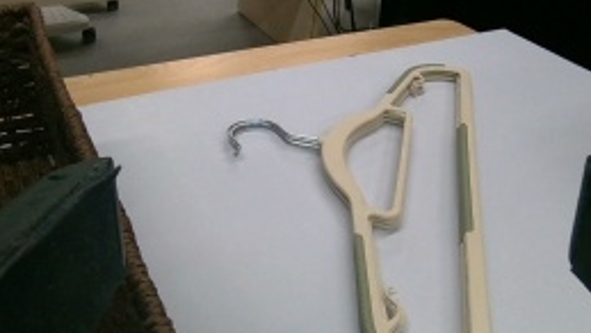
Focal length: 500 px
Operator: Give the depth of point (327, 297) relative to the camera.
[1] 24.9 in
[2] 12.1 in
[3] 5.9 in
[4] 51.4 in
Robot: 2
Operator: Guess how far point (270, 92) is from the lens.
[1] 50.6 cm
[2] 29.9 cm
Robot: 1
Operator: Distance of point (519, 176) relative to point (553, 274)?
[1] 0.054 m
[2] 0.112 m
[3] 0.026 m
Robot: 2
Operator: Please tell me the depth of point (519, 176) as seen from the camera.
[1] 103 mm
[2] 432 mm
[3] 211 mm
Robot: 2
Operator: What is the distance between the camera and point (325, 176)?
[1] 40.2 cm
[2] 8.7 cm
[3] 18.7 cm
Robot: 1
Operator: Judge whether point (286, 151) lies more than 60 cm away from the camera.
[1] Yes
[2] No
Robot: 2
